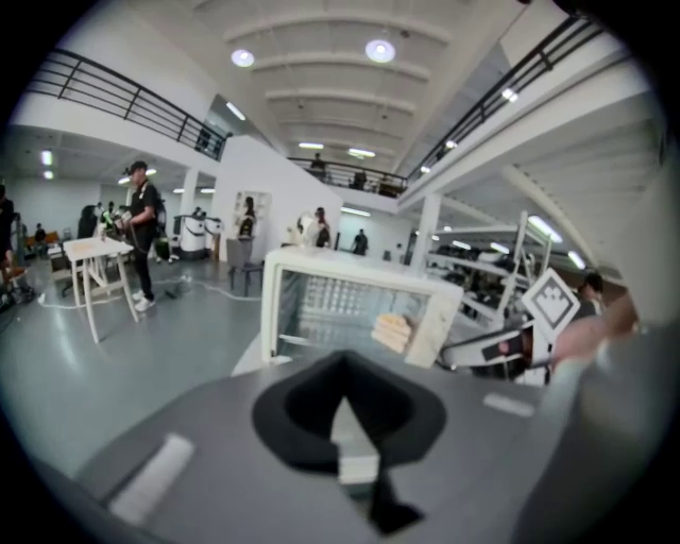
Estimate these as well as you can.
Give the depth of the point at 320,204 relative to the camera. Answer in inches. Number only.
141.7
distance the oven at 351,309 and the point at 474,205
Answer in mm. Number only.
4282
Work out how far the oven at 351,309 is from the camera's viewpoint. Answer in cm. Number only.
56.2
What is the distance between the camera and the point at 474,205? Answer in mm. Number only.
2949
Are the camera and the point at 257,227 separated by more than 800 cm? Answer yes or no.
no
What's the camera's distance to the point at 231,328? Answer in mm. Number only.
1397
